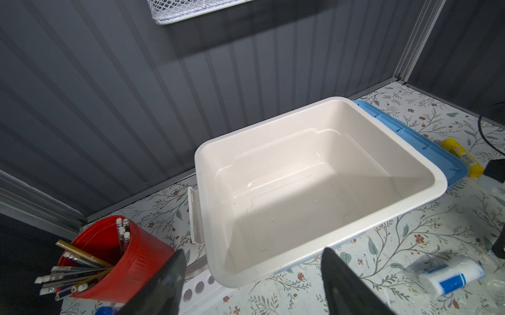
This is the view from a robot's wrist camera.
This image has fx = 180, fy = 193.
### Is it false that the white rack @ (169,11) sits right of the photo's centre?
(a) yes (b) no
(a)

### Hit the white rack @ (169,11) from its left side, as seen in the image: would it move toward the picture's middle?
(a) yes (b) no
(a)

